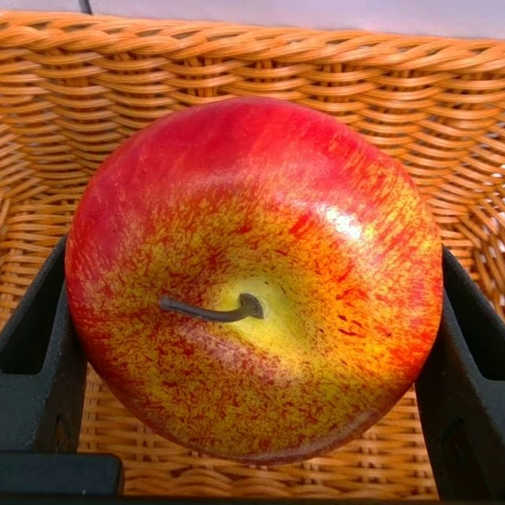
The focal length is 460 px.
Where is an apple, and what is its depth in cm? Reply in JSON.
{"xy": [252, 257], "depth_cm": 7.4}
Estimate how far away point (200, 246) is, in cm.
7.4
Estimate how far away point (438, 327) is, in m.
0.08
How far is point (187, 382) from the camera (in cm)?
8.1
